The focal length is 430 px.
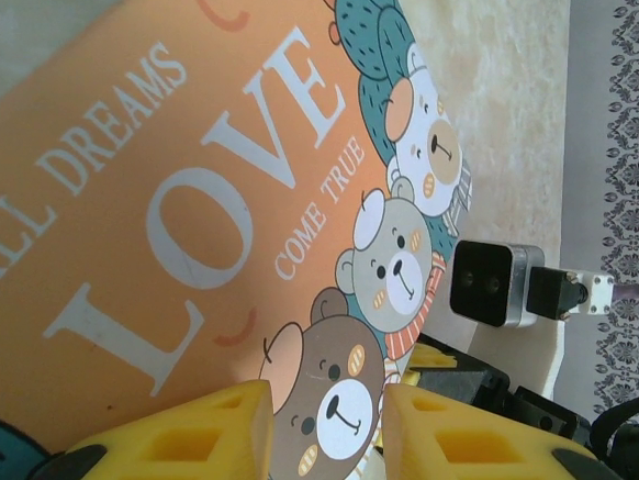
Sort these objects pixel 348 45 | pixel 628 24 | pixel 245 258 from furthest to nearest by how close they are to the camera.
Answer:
pixel 628 24 → pixel 348 45 → pixel 245 258

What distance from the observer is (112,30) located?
0.243 ft

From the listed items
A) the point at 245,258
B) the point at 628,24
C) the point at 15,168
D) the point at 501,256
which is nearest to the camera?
the point at 15,168

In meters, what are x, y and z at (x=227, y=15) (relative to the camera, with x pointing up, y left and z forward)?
(0.046, 0.019, 0.089)

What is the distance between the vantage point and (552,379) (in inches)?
7.87

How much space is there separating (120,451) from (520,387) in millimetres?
191

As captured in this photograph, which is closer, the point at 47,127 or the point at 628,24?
the point at 47,127

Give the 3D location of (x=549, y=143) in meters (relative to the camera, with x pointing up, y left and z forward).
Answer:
(0.113, -0.268, 0.500)

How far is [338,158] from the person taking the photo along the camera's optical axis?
0.12 m

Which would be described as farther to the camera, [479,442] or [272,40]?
[272,40]

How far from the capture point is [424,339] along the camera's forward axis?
24.4 centimetres

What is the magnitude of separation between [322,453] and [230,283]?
0.06 meters

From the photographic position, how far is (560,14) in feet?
1.66

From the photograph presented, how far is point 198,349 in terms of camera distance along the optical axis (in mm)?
85

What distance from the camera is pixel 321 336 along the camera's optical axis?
0.11 metres

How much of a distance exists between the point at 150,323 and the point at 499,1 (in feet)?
1.35

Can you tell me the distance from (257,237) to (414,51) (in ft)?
0.29

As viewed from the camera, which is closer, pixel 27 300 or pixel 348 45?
pixel 27 300

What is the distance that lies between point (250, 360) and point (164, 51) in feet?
0.21

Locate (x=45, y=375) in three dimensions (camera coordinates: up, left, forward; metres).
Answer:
(-0.021, 0.042, 0.066)

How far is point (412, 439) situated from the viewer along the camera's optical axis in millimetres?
66

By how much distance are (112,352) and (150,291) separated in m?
0.01

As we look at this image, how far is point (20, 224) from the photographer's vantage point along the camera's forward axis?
0.06 meters
